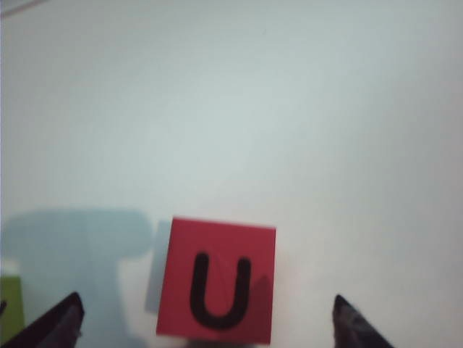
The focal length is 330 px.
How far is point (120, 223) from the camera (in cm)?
20.2
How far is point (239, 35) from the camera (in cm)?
24.5
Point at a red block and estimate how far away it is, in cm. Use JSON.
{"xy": [218, 288], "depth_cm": 14.8}
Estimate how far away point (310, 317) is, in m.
0.20
